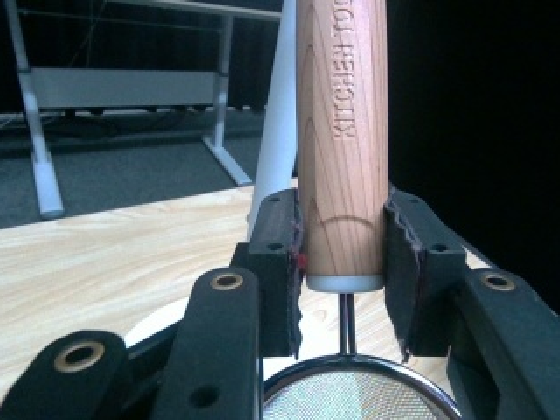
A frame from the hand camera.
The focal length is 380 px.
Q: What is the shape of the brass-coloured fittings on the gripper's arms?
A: Round, ring-like
Q: how much farther is the wooden handle at column 342, row 132 compared to point column 217, row 298
No need to be exact.
A: The gap is 3 centimeters.
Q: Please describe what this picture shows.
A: A black robotic gripper holds a kitchen strainer by its wooden handle above a light wood-grain surface, with table legs and a dark carpet in the background.
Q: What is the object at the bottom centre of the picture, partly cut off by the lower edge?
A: A metal mesh strainer
Q: Is it point column 149, row 128 or point column 266, row 210 that's farther from the camera?
A: It's point column 149, row 128.
